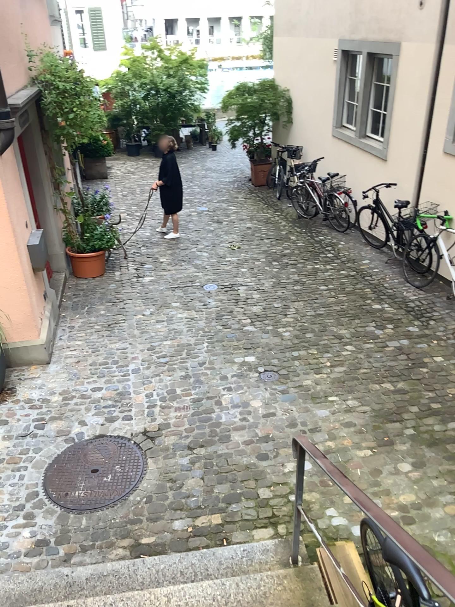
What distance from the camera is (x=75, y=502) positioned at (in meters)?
3.36

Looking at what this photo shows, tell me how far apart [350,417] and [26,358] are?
2987 millimetres

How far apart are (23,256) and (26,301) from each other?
0.41 meters

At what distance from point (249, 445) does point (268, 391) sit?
696 millimetres

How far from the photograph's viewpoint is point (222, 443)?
381 cm

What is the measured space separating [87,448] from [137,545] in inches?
40.1

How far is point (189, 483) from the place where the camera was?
3.46 m

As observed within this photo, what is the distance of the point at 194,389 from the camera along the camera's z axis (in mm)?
4441

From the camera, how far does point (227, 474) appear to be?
11.6ft

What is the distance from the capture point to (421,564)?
1231 mm

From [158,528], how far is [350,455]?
1436mm

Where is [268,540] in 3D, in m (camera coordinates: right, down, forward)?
(0.24, 1.44, 2.97)

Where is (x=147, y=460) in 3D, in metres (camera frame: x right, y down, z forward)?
(-0.58, 1.19, 3.69)

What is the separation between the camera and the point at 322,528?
2586mm

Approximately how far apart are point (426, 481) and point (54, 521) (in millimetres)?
2450

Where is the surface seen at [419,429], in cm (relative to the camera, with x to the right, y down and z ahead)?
(147, 101, 384)

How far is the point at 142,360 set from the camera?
4879mm

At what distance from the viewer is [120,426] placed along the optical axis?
402 centimetres
